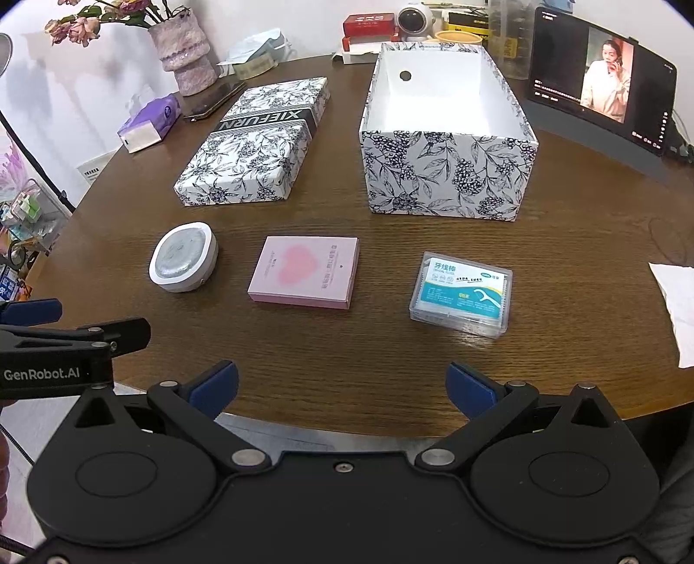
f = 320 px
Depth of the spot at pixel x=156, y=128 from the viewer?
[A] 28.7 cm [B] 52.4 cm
[B] 52.4 cm
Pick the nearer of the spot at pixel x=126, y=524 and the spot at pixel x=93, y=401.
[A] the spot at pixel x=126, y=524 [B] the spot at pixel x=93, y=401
[A] the spot at pixel x=126, y=524
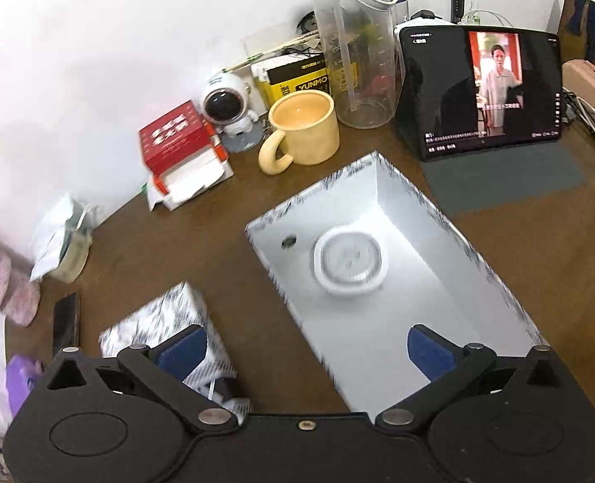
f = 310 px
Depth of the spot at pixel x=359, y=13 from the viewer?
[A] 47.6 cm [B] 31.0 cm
[B] 31.0 cm
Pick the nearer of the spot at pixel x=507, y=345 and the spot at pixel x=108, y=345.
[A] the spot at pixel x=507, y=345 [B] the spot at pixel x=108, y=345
[A] the spot at pixel x=507, y=345
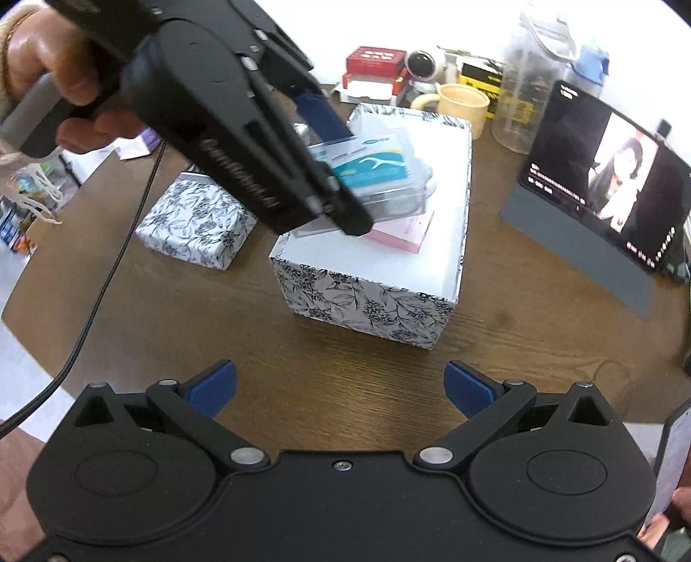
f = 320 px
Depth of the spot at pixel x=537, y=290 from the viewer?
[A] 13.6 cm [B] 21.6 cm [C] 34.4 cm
[C] 34.4 cm
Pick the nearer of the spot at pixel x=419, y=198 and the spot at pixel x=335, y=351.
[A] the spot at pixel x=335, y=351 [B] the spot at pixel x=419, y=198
[B] the spot at pixel x=419, y=198
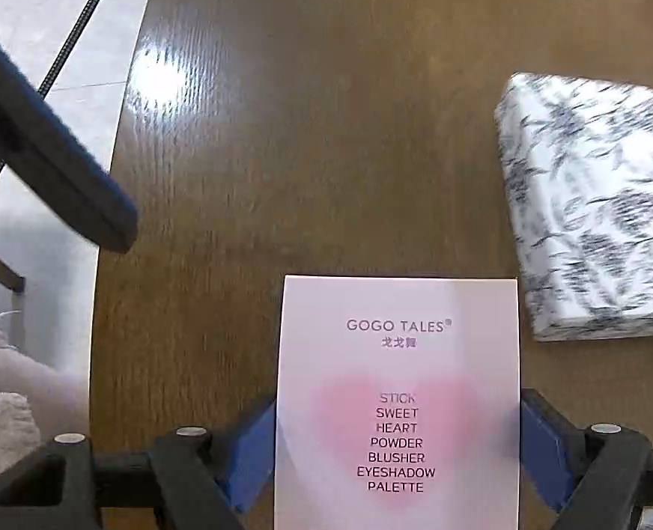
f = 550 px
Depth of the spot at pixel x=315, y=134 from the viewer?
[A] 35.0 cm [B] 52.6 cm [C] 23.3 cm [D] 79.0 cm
[A] 35.0 cm
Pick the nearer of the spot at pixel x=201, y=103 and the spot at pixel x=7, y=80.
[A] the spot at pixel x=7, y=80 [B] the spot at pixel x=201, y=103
[A] the spot at pixel x=7, y=80
